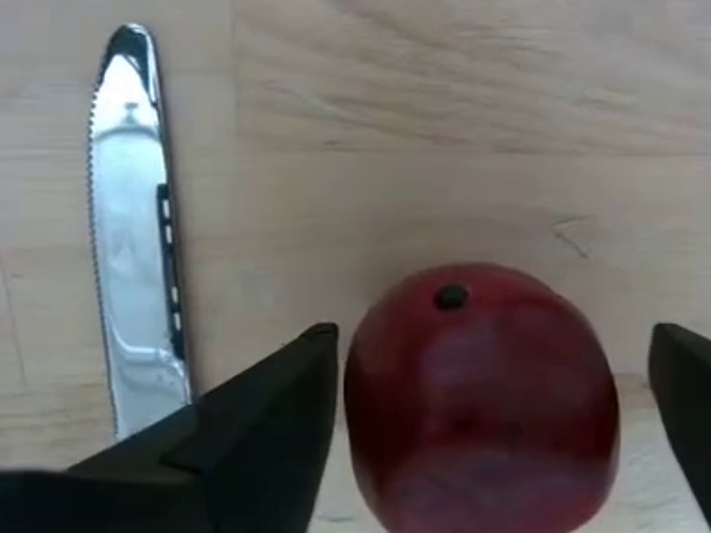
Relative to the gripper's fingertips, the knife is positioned 6.7 centimetres to the left, 1.7 centimetres up and 1.3 centimetres forward.
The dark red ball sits 2.3 centimetres from the gripper's fingertips.
